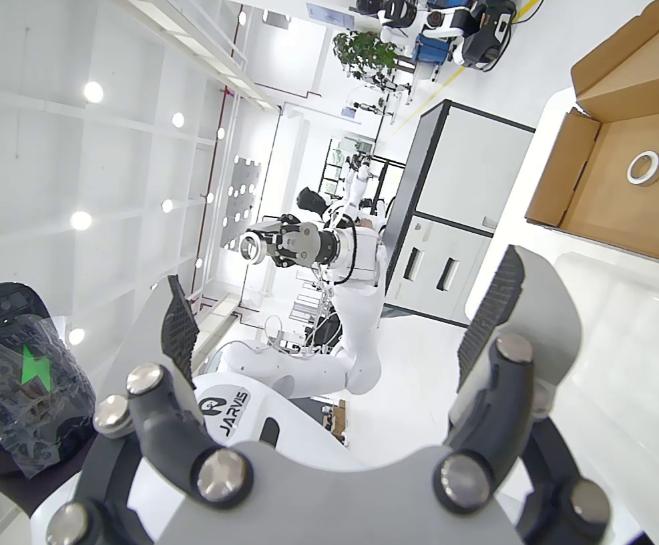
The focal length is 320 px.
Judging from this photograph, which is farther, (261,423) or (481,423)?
(261,423)

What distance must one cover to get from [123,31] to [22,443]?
15.563ft

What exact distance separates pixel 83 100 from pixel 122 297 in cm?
254.5

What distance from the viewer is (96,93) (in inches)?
133.74

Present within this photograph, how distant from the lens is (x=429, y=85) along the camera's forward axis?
14.389 ft

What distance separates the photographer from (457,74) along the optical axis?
3.994 meters

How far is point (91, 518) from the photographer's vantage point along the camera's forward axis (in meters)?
0.064

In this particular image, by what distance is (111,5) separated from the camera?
10.678 ft

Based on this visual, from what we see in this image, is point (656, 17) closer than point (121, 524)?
No

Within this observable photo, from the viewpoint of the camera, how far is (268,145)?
6.311 metres

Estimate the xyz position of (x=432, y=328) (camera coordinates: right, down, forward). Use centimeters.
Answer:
(102.9, 59.9, 325.1)

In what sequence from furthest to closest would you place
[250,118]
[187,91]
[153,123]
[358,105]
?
[250,118] > [358,105] > [187,91] > [153,123]

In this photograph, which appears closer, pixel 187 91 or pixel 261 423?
pixel 261 423

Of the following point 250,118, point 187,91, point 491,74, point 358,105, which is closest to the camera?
point 491,74

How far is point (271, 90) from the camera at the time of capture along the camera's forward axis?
6.023 m

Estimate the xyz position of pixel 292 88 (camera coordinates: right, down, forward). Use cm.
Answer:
(-75.1, -343.2, 592.5)

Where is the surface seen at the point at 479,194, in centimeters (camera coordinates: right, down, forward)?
(50.6, -26.3, 105.8)

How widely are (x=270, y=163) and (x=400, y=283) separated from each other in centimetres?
581.6

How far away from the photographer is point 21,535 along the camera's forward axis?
2.949m

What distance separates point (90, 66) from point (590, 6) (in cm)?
440.0

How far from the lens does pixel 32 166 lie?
2.961 m

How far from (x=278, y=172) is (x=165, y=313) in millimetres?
6699

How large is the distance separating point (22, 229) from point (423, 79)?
5.055 metres
